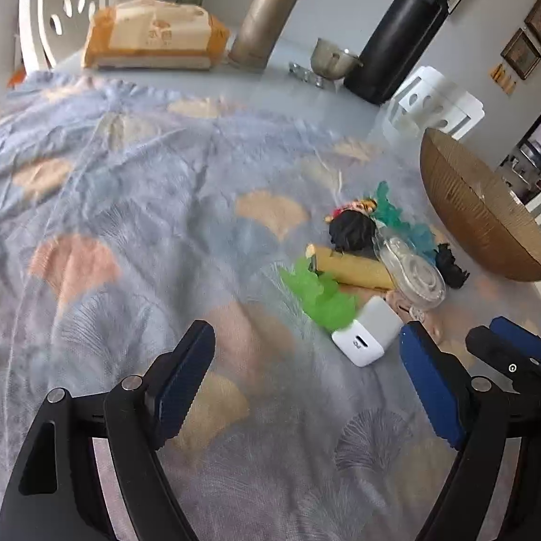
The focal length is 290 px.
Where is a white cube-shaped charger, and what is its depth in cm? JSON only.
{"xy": [364, 341], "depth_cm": 14.6}
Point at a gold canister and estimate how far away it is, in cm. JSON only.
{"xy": [251, 43], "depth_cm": 37.5}
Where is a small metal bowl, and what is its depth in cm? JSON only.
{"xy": [332, 62], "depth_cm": 53.4}
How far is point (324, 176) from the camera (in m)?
0.28
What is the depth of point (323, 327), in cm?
16.4
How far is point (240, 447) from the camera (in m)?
0.10
